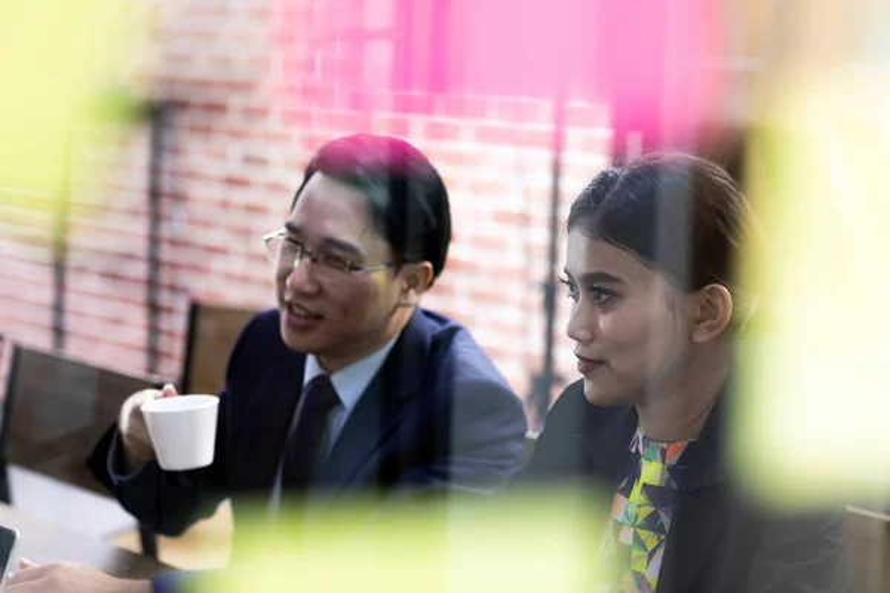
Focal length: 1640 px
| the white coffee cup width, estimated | 0.2 feet |
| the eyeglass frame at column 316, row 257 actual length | 0.5 feet |
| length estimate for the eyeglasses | 0.5 feet |
